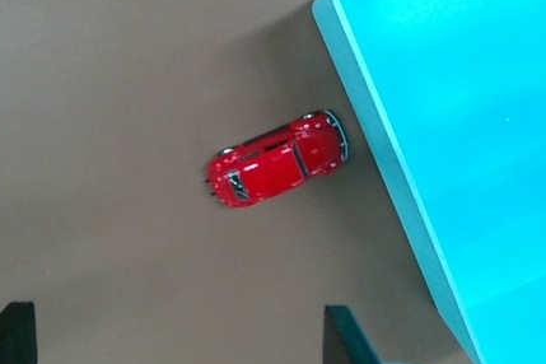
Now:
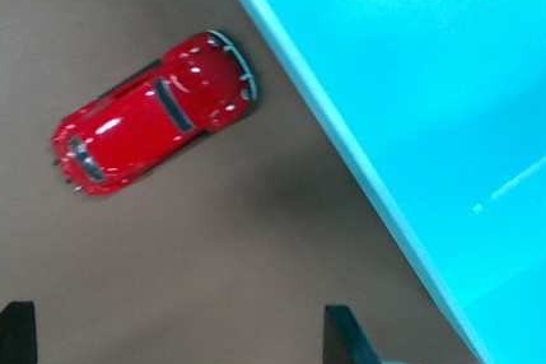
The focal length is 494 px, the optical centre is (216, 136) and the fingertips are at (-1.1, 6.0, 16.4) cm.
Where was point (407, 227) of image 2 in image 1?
[440, 249]
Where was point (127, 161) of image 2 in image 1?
[264, 190]
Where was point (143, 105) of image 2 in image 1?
[281, 157]
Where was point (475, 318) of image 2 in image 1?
[472, 319]
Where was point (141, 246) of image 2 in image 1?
[252, 243]
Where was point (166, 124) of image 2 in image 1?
[293, 171]
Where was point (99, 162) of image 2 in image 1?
[243, 188]
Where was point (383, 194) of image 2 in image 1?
[428, 226]
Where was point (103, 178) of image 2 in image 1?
[243, 198]
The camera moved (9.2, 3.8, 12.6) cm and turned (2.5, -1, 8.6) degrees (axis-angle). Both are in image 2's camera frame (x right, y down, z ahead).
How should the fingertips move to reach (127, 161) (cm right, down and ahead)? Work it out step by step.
Match in image 1: (264, 190)
Lens distortion: small
Without the rotation = (264, 190) rotated by (-2.5, 1, -8.6) degrees = (282, 203)
Parallax in x = 282 - 127 = 155 px
Pixels from centre = 282 - 216 = 66 px
Depth = (focal length · move right - pixels from centre · move ahead) / parallax = (494 · 9.2 - 66 · 12.6) / 155 = (4544.8 - 831.6) / 155 = 3713.2 / 155 = 24.0 cm
Right of the camera = (x - centre x) · depth / focal length = (127 - 216) · 24.0 / 494 = -4.3 cm
Down from the camera = (y - centre y) · depth / focal length = (161 - 136) · 24.0 / 494 = 1.2 cm
Offset = (right, down, depth) - fingertips = (-4.3, 1.2, 24.0) - (-1.1, 6.0, 16.4) = (-3.2, -4.8, 7.6) cm
Is that point where the fingertips would close? no
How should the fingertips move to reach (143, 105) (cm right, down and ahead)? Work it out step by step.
Match in image 1: (281, 157)
Lens distortion: small
Without the rotation = (281, 157) rotated by (-2.5, 1, -8.6) degrees = (294, 168)
Parallax in x = 294 - 143 = 151 px
Pixels from centre = 294 - 216 = 78 px
Depth = (focal length · move right - pixels from centre · move ahead) / parallax = (494 · 9.2 - 78 · 12.6) / 151 = (4544.8 - 982.8) / 151 = 3562 / 151 = 23.6 cm
Right of the camera = (x - centre x) · depth / focal length = (143 - 216) · 23.6 / 494 = -3.5 cm
Down from the camera = (y - centre y) · depth / focal length = (105 - 136) · 23.6 / 494 = -1.5 cm
Offset = (right, down, depth) - fingertips = (-3.5, -1.5, 23.6) - (-1.1, 6.0, 16.4) = (-2.4, -7.5, 7.2) cm
Is that point where the fingertips would close? no
